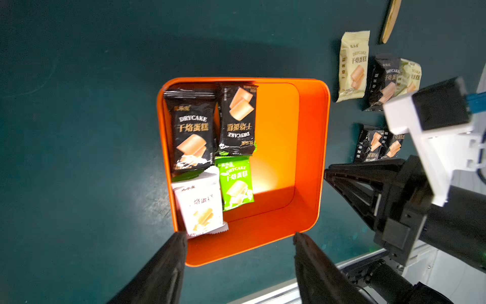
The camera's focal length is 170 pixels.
(1) Hey, if I nudge the gripper 10 inches forward, are the fingertips going to end up short of the pale yellow packet @ <355, 49>? Answer yes or no.
Solution: No
(2) In this image, would the storage box @ <287, 158> be right or left of the black packet @ <191, 105>?
Solution: Right
(3) which way does the black packet @ <191, 105> need to move to get to the pale yellow packet @ <355, 49>? left or right?
Solution: Right
(4) In comparison to the black packet @ <191, 105>, how is the storage box @ <287, 158> placed relative to the camera: closer or farther?
Solution: Farther
